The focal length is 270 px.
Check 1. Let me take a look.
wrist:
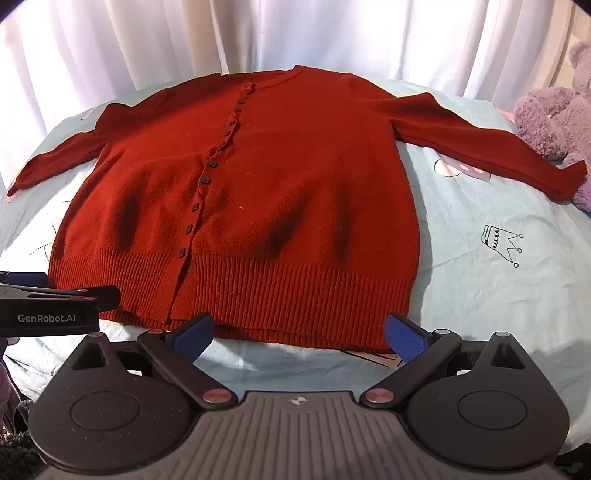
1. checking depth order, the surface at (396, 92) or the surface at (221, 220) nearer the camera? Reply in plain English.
The nearer to the camera, of the surface at (396, 92) and the surface at (221, 220), is the surface at (221, 220).
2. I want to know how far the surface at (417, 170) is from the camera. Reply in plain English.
Seen from the camera, the surface at (417, 170) lies at a depth of 327 mm.
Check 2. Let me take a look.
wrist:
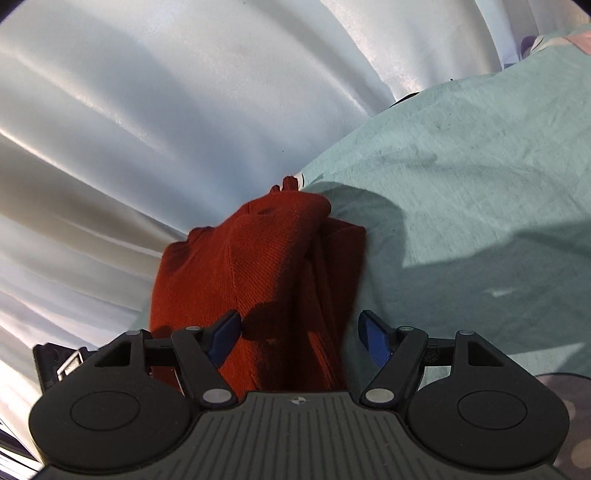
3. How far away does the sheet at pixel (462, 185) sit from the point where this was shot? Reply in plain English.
Looking through the camera, the sheet at pixel (462, 185) is about 143 mm away.
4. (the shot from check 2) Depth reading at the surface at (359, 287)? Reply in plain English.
The estimated depth of the surface at (359, 287) from the camera is 175 mm.
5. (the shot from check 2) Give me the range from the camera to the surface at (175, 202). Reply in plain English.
The distance between the lens and the surface at (175, 202) is 379 mm.
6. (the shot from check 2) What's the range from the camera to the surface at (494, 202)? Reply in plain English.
The surface at (494, 202) sits 124 mm from the camera.
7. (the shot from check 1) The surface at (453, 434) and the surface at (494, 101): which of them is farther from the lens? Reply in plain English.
Of the surface at (453, 434) and the surface at (494, 101), the one with the larger depth is the surface at (494, 101).
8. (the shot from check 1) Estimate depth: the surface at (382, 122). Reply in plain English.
Seen from the camera, the surface at (382, 122) lies at a depth of 357 mm.
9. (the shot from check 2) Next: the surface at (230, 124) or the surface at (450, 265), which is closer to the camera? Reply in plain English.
Of the surface at (450, 265) and the surface at (230, 124), the one nearer the lens is the surface at (450, 265).
